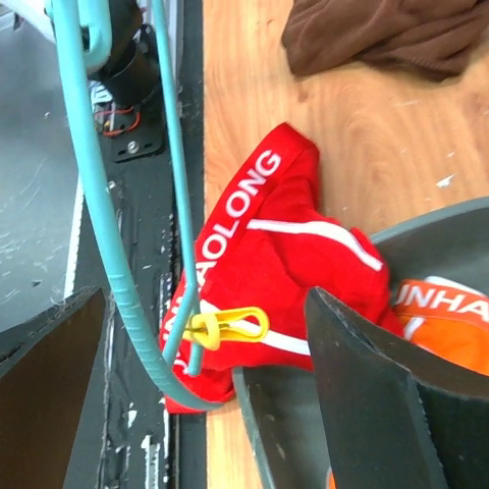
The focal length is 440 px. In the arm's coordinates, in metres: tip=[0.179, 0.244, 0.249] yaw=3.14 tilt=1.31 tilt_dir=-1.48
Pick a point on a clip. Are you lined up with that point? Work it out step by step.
Clip: pixel (217, 326)
Where the gripper would land if lowered straight down: (312, 382)
Error right in the image ≈ -0.019 m
Error up in the image ≈ 0.008 m
Image right, in the arm's axes = (cos(yaw), sin(yaw)) = (cos(3.14), sin(3.14)) = (-1.000, 0.002)
Image up, in the arm's axes = (-sin(yaw), cos(yaw)) = (-0.002, -1.000)
Move = error right × image right + error up × image up = -0.019 × (-1.000, 0.002) + 0.008 × (-0.002, -1.000) = (0.019, -0.008) m
New position = tip + move = (0.179, 0.244) + (0.019, -0.008) = (0.198, 0.236) m
Distance to move = √(0.019² + (-0.008)²) = 0.021 m
Lined up (within 0.02 m)? 0.021 ≥ 0.02, so no
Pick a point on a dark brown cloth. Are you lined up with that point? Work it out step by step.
Dark brown cloth: pixel (418, 35)
Where the gripper would land if lowered straight down: (312, 382)
Error right in the image ≈ 0.132 m
Error up in the image ≈ 0.303 m
Image right, in the arm's axes = (cos(yaw), sin(yaw)) = (cos(3.14), sin(3.14)) = (-1.000, 0.002)
Image up, in the arm's axes = (-sin(yaw), cos(yaw)) = (-0.002, -1.000)
Move = error right × image right + error up × image up = 0.132 × (-1.000, 0.002) + 0.303 × (-0.002, -1.000) = (-0.133, -0.303) m
New position = tip + move = (0.179, 0.244) + (-0.133, -0.303) = (0.046, -0.059) m
Distance to move = √((-0.133)² + (-0.303)²) = 0.331 m
Lined up (within 0.02 m)? 0.331 ≥ 0.02, so no
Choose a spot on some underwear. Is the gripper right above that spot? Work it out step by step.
Underwear: pixel (274, 250)
Where the gripper would land if lowered straight down: (312, 382)
Error right in the image ≈ -0.013 m
Error up in the image ≈ 0.094 m
Image right, in the arm's axes = (cos(yaw), sin(yaw)) = (cos(3.14), sin(3.14)) = (-1.000, 0.002)
Image up, in the arm's axes = (-sin(yaw), cos(yaw)) = (-0.002, -1.000)
Move = error right × image right + error up × image up = -0.013 × (-1.000, 0.002) + 0.094 × (-0.002, -1.000) = (0.013, -0.094) m
New position = tip + move = (0.179, 0.244) + (0.013, -0.094) = (0.192, 0.150) m
Distance to move = √(0.013² + (-0.094)²) = 0.095 m
Lined up (within 0.02 m)? 0.095 ≥ 0.02, so no
